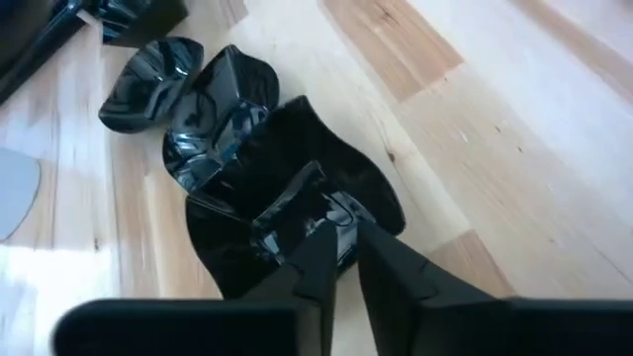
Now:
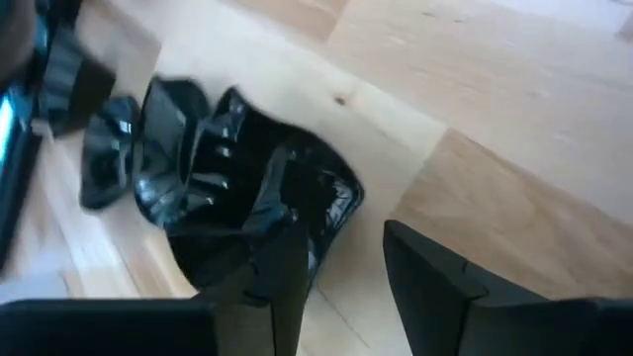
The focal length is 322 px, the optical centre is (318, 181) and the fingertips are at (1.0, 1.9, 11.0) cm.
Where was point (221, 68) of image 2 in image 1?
[295, 69]
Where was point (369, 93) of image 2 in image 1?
[419, 164]
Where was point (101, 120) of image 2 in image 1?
[159, 52]
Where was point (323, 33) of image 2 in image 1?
[402, 93]
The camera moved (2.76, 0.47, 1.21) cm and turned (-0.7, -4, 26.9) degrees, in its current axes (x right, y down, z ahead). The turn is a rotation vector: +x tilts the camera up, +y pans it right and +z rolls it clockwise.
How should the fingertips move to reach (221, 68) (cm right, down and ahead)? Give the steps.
In image 1: (295, 69)
Lens distortion: small
Corrected for the turn = (295, 69) rotated by (0.7, 4, -26.9) degrees = (268, 83)
Parallax in x = 268 - 221 = 47 px
Pixels from centre = 268 - 318 = -50 px
Depth = (focal length · move right - pixels from centre · move ahead) / parallax = (322 · 2.76 - (-50) · 1.21) / 47 = (888.72 - (-60.5)) / 47 = 949.22 / 47 = 20.2 cm
Right of the camera = (x - centre x) · depth / focal length = (221 - 318) · 20.2 / 322 = -6.1 cm
Down from the camera = (y - centre y) · depth / focal length = (68 - 181) · 20.2 / 322 = -7.1 cm
From the fingertips = (right, down, depth) - fingertips = (-6.1, -7.1, 20.2) - (1.0, 1.9, 11.0) = (-7.1, -9.0, 9.2) cm
Would closing now pinch that exact spot? no
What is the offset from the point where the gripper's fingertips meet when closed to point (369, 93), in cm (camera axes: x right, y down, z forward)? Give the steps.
In image 1: (419, 164)
Lens distortion: small
Corrected for the turn = (419, 164) rotated by (0.7, 4, -26.9) degrees = (423, 110)
Parallax in x = 423 - 369 = 54 px
Pixels from centre = 423 - 318 = 105 px
Depth = (focal length · move right - pixels from centre · move ahead) / parallax = (322 · 2.76 - 105 · 1.21) / 54 = (888.72 - 127.05) / 54 = 761.67 / 54 = 14.1 cm
Right of the camera = (x - centre x) · depth / focal length = (369 - 318) · 14.1 / 322 = 2.2 cm
Down from the camera = (y - centre y) · depth / focal length = (93 - 181) · 14.1 / 322 = -3.9 cm
From the fingertips = (right, down, depth) - fingertips = (2.2, -3.9, 14.1) - (1.0, 1.9, 11.0) = (1.2, -5.8, 3.1) cm
Would closing now pinch that exact spot? no
